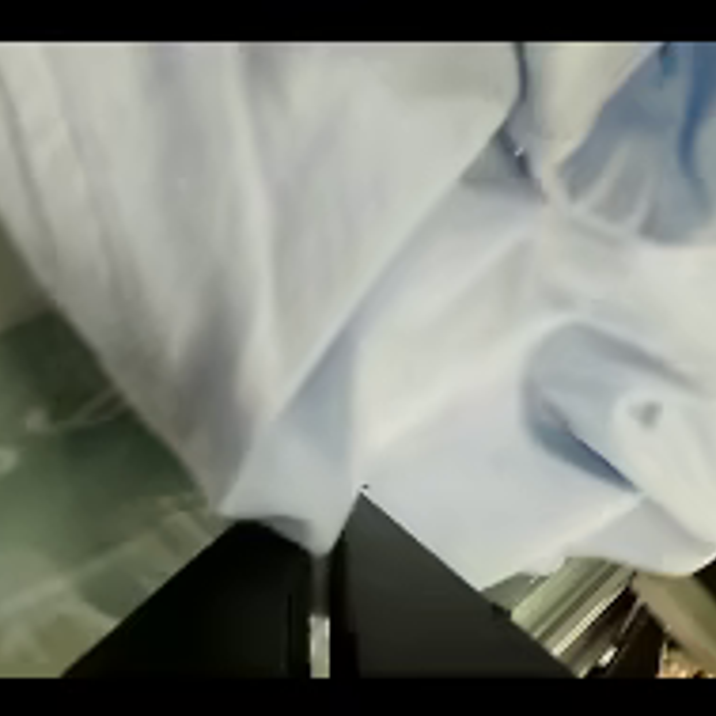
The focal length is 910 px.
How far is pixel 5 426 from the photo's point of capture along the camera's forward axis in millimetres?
114

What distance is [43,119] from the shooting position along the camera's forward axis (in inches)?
3.76

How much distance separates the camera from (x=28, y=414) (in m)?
0.115

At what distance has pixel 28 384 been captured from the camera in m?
0.112

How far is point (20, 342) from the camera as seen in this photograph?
0.108 metres

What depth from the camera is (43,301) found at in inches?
4.23
